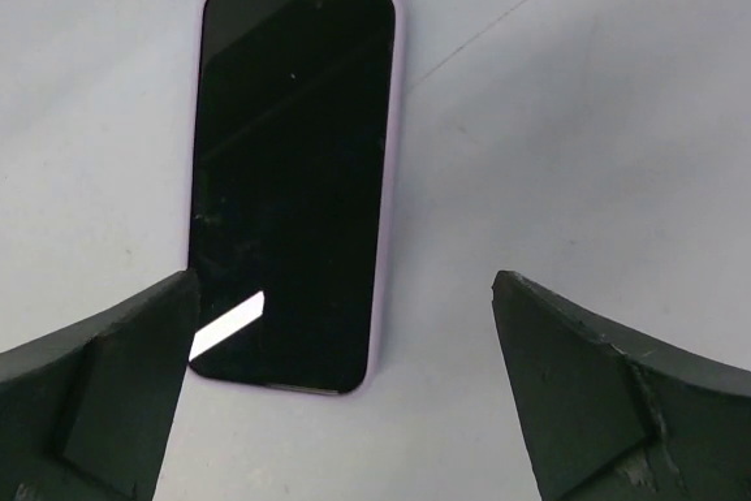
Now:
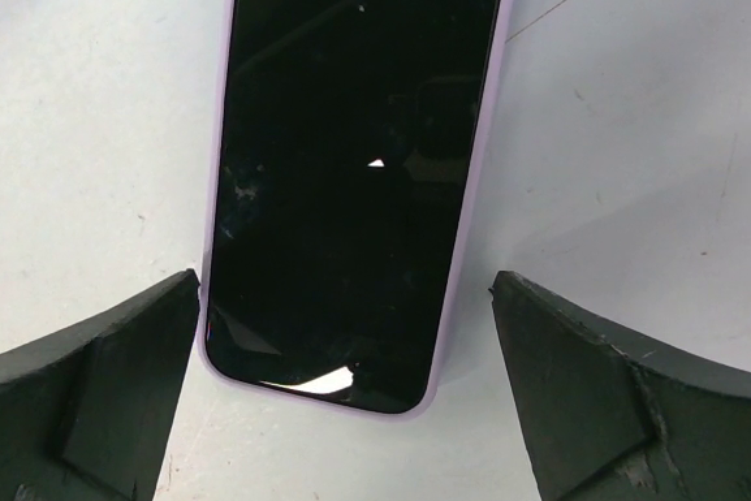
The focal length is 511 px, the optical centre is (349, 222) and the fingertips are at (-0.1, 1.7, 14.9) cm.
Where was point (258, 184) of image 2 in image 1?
[222, 212]
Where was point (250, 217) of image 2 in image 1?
[216, 240]
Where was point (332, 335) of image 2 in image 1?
[288, 331]
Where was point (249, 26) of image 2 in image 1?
[210, 96]
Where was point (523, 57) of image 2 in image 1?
[418, 106]
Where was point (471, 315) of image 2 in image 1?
[400, 311]
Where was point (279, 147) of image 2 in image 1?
[236, 184]
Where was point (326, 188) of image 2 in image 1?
[274, 214]
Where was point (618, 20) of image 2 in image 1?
[482, 73]
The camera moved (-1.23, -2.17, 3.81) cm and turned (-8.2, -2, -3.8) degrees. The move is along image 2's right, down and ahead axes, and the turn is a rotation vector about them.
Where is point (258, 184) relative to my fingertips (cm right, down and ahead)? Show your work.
In image 1: (222, 212)
Lens distortion: small
Corrected for the turn = (222, 212) rotated by (8.2, 2, 3.8) degrees = (243, 131)
Shift in y = 131 - 184 = -53 px
Pixels from centre = 131 - 222 = -91 px
Depth = (focal length · move down - pixels from centre · move ahead) / shift = (511 · (-2.17) - (-91) · 3.81) / (-53) = (-1108.87 - (-346.71)) / (-53) = -762.16 / (-53) = 14.4 cm
Right of the camera = (x - centre x) · depth / focal length = (258 - 349) · 14.4 / 511 = -2.6 cm
Down from the camera = (y - centre y) · depth / focal length = (184 - 222) · 14.4 / 511 = -1.1 cm
From the fingertips = (right, down, depth) - fingertips = (-2.6, -1.1, 14.4) - (-0.1, 1.7, 14.9) = (-2.5, -2.8, -0.5) cm
Between the fingers? no
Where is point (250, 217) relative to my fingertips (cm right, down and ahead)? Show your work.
In image 1: (216, 240)
Lens distortion: small
Corrected for the turn = (216, 240) rotated by (8.2, 2, 3.8) degrees = (236, 159)
Shift in y = 159 - 217 = -58 px
Pixels from centre = 159 - 222 = -63 px
Depth = (focal length · move down - pixels from centre · move ahead) / shift = (511 · (-2.17) - (-63) · 3.81) / (-58) = (-1108.87 - (-240.03)) / (-58) = -868.84 / (-58) = 15.0 cm
Right of the camera = (x - centre x) · depth / focal length = (250 - 349) · 15.0 / 511 = -2.9 cm
Down from the camera = (y - centre y) · depth / focal length = (217 - 222) · 15.0 / 511 = -0.1 cm
From the fingertips = (right, down, depth) - fingertips = (-2.9, -0.1, 15.0) - (-0.1, 1.7, 14.9) = (-2.8, -1.8, 0.1) cm
Between the fingers? maybe
